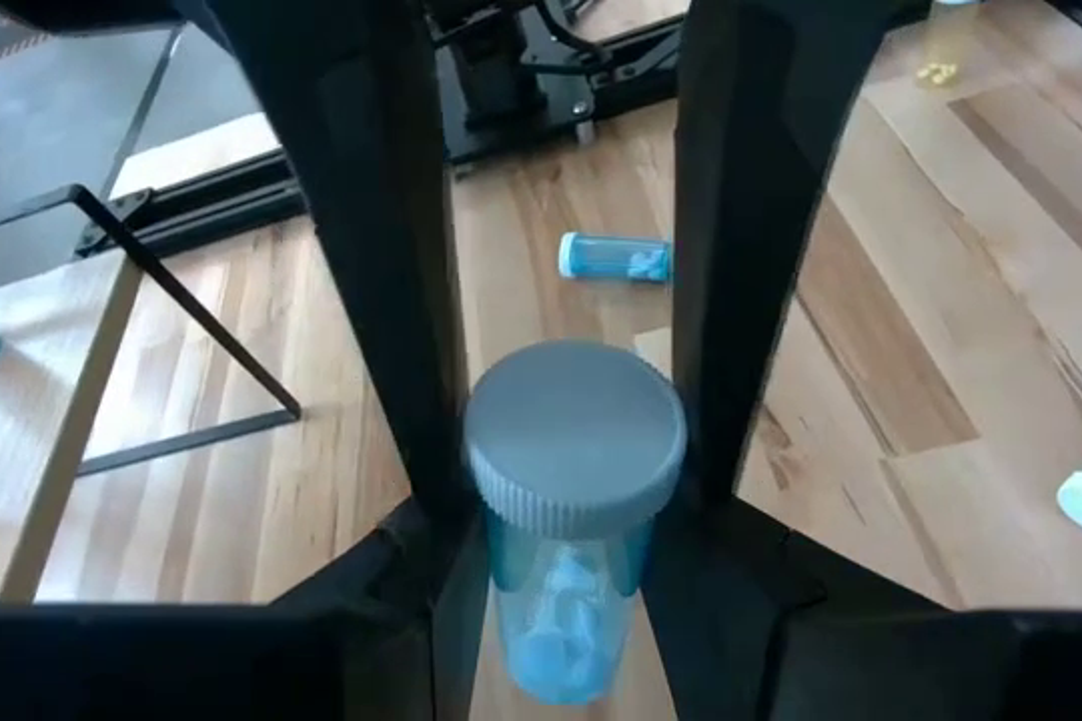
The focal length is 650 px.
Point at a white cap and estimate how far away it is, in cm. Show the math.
Location: (576, 417)
Endpoints: (465, 439), (684, 439)
Apparent span = 684 - 465 = 219 px
True span ~ 2.7 cm
Depth = focal length * true span / apparent span = 650 * 2.7 / 219 = 8.0 cm
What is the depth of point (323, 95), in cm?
6.6
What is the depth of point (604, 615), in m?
0.09
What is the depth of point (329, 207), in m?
0.07
